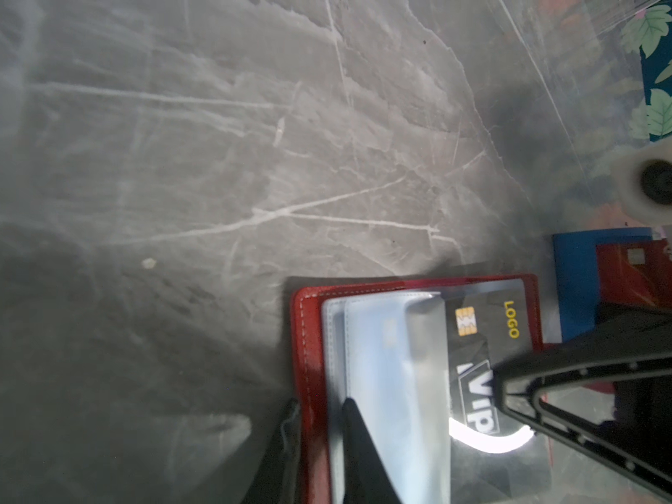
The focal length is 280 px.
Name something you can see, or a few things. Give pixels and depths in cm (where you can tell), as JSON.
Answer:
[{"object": "dark plastic credit card", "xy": [476, 350], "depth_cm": 12.5}, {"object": "blue open tray", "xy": [573, 284], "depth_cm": 21.6}, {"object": "red card", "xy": [633, 275], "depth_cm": 20.2}, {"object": "lifted clear sleeve", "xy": [393, 371]}]

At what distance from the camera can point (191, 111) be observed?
3.20 inches

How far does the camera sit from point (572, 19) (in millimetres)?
270

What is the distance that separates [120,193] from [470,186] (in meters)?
0.156

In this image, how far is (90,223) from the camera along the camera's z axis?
67 mm

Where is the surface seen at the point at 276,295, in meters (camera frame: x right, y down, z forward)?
(-0.019, 0.013, 0.091)

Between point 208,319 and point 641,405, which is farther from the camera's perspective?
point 641,405

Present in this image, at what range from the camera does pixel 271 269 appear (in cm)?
9.1

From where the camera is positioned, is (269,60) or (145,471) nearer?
(145,471)

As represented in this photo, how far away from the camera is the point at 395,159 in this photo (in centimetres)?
12.5

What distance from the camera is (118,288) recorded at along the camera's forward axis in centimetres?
6.9

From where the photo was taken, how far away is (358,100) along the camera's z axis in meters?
0.116

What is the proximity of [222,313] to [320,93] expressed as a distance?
0.082 metres

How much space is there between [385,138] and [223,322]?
0.095m

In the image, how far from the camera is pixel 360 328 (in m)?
0.101

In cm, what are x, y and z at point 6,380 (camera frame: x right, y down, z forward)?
(-7.0, 2.6, 5.8)

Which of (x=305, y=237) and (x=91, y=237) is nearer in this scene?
(x=91, y=237)

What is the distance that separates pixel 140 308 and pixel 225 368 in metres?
0.027
